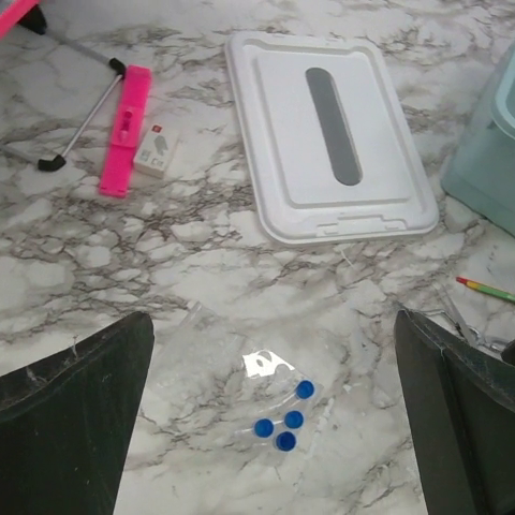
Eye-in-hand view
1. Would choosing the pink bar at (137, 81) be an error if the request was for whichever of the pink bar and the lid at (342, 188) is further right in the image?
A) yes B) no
A)
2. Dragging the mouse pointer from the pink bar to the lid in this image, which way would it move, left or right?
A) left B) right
B)
